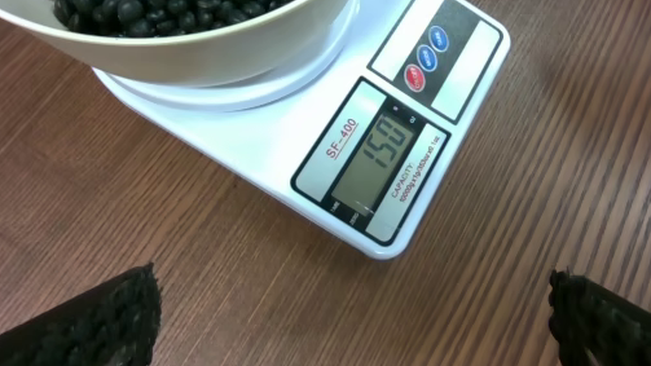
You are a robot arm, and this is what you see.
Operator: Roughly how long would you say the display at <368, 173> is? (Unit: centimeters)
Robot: 5.0
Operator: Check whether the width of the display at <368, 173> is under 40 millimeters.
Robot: Yes
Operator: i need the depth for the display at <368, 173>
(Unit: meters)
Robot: 0.205
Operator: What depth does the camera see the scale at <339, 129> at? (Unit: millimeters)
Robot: 208
